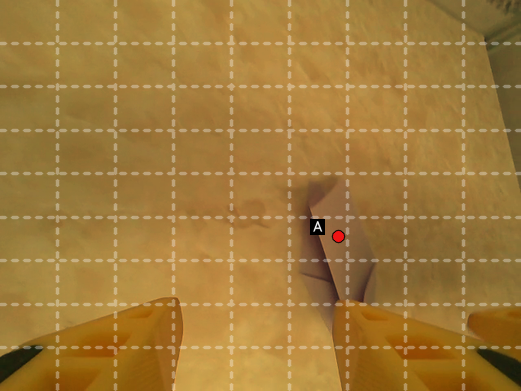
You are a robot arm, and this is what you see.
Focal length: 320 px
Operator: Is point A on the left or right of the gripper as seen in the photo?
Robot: Right
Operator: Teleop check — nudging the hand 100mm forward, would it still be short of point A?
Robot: Yes
